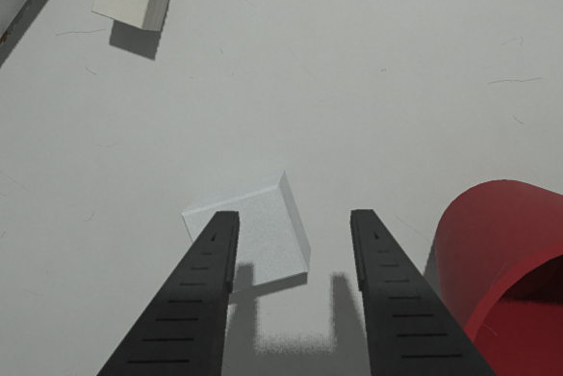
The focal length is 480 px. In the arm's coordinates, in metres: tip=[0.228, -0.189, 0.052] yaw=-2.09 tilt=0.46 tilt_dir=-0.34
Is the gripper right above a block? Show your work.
Block: pixel (262, 228)
Going straight down, the gripper lands at: (310, 154)
Offset right in the image ≈ -0.015 m
Offset up in the image ≈ -0.021 m
Image right, in the arm's axes = (cos(yaw), sin(yaw)) = (cos(-2.09), sin(-2.09)) = (-0.496, -0.868)
Image up, in the arm's axes = (-sin(yaw), cos(yaw)) = (0.868, -0.496)
Move = offset right · image right + offset up · image up = -0.015 · (-0.496, -0.868) + (-0.021) · (0.868, -0.496) = (-0.011, 0.023) m
Goal = tip + move = (0.228, -0.189) + (-0.011, 0.023) = (0.217, -0.166) m
Length of the move = √((-0.011)² + 0.023²) = 0.025 m
Lined up (within 0.02 m)? 0.025 ≥ 0.02, so no
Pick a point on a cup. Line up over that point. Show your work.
Cup: pixel (546, 301)
Going straight down, the gripper lands at: (310, 154)
Offset right in the image ≈ 0.087 m
Offset up in the image ≈ -0.051 m
Image right, in the arm's axes = (cos(yaw), sin(yaw)) = (cos(-2.09), sin(-2.09)) = (-0.496, -0.868)
Image up, in the arm's axes = (-sin(yaw), cos(yaw)) = (0.868, -0.496)
Move = offset right · image right + offset up · image up = 0.087 · (-0.496, -0.868) + (-0.051) · (0.868, -0.496) = (-0.087, -0.050) m
Goal = tip + move = (0.228, -0.189) + (-0.087, -0.050) = (0.141, -0.239) m
Length of the move = √((-0.087)² + (-0.050)²) = 0.100 m
Lined up before the move (within 0.02 m)? 0.100 ≥ 0.02, so no
